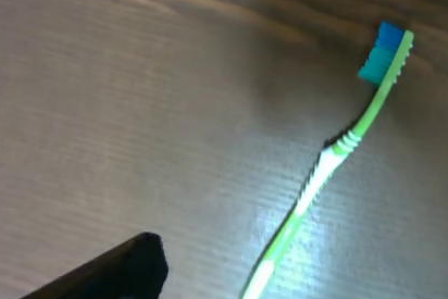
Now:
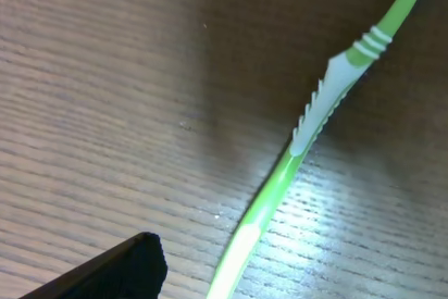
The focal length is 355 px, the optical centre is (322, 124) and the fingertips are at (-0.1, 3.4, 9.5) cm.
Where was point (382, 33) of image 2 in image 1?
[354, 135]
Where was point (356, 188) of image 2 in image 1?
[341, 235]
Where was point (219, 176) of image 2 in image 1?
[245, 228]
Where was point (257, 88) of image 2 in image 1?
[274, 168]
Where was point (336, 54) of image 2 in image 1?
[326, 149]
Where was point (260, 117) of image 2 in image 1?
[276, 188]
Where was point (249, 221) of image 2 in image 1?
[266, 259]
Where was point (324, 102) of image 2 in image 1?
[318, 180]
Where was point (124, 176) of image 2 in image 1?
[176, 228]
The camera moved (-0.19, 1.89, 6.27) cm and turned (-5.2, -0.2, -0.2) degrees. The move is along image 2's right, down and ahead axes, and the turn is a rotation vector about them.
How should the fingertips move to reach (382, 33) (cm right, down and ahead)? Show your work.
Match in image 1: (354, 135)
Lens distortion: small
Without the rotation = (354, 135) rotated by (5.2, 0.2, 0.2) degrees = (355, 103)
Shift in y = 103 - 33 = 70 px
Pixels from centre = 103 - 124 = -21 px
Depth = (focal length × move down - pixels from centre × move ahead) / shift = (355 × 1.89 - (-21) × 6.27) / 70 = (670.95 - (-131.67)) / 70 = 802.62 / 70 = 11.5 cm
Right of the camera = (x - centre x) × depth / focal length = (382 - 322) × 11.5 / 355 = 1.9 cm
Down from the camera = (y - centre y) × depth / focal length = (33 - 124) × 11.5 / 355 = -2.9 cm
From the fingertips = (right, down, depth) - fingertips = (1.9, -2.9, 11.5) - (-0.1, 3.4, 9.5) = (2.0, -6.3, 2.0) cm
Would the fingertips close on that exact spot? no
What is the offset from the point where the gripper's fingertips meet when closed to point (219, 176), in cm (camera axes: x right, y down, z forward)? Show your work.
Match in image 1: (245, 228)
Lens distortion: small
Without the rotation = (245, 228) rotated by (5.2, 0.2, 0.2) degrees = (248, 194)
Shift in x = 248 - 219 = 29 px
Pixels from centre = 248 - 322 = -74 px
Depth = (focal length × move right - pixels from centre × move ahead) / shift = (355 × (-0.19) - (-74) × 6.27) / 29 = (-67.45 - (-463.98)) / 29 = 396.53 / 29 = 13.7 cm
Right of the camera = (x - centre x) × depth / focal length = (219 - 322) × 13.7 / 355 = -4.0 cm
Down from the camera = (y - centre y) × depth / focal length = (176 - 124) × 13.7 / 355 = 2.0 cm
From the fingertips = (right, down, depth) - fingertips = (-4.0, 2.0, 13.7) - (-0.1, 3.4, 9.5) = (-3.9, -1.4, 4.2) cm
Would the fingertips close on that exact spot? no
